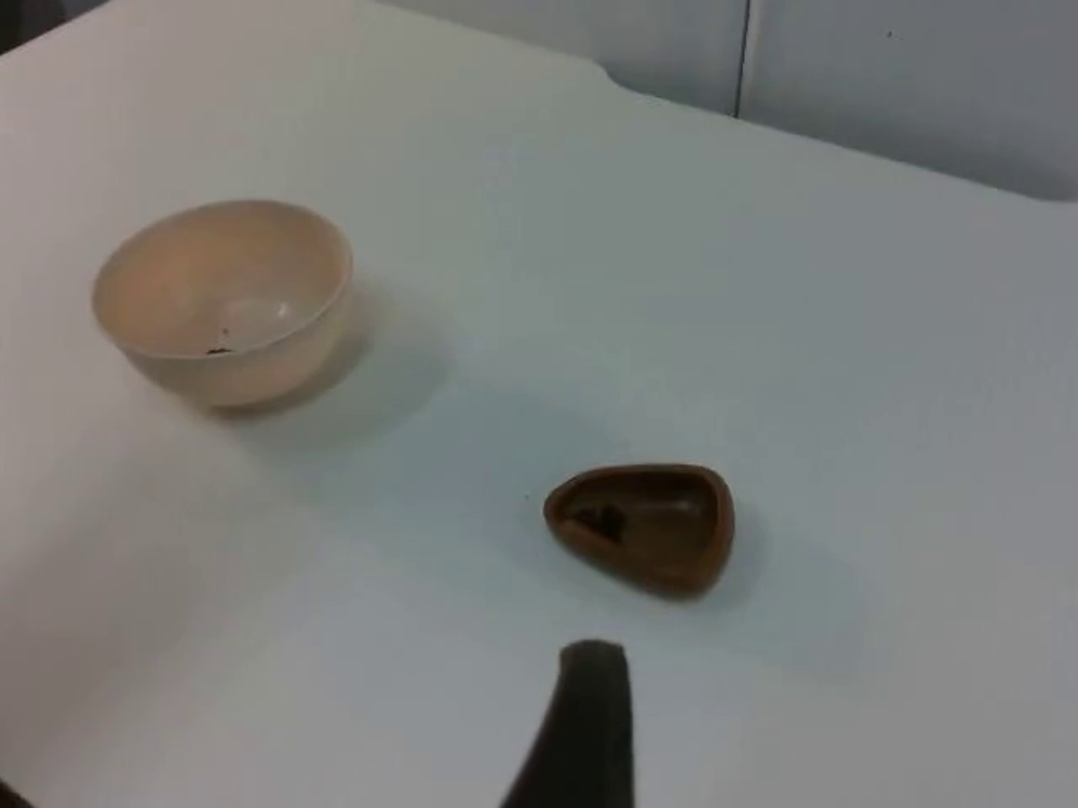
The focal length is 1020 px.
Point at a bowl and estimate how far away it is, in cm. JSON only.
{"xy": [224, 302], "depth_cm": 65.5}
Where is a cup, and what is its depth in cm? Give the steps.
Location: (644, 527)
Edge pixels: (551, 531), (733, 531)
Size in pixels = 733 - 551 = 182 px
Actual size: about 8.9 cm
Distance from the camera = focal length * actual size / size in pixels = 1020 * 8.9 / 182 = 49.9 cm
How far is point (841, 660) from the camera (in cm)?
47.2
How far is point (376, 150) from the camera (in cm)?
80.2
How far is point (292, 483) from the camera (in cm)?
56.4
